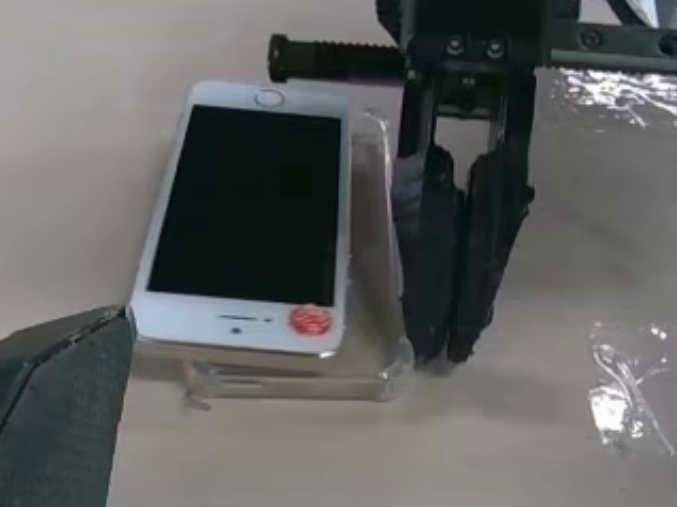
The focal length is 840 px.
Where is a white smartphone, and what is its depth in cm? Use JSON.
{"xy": [245, 248], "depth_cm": 23.1}
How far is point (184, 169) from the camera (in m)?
0.251
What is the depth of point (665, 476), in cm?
20.2
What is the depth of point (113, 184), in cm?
26.8
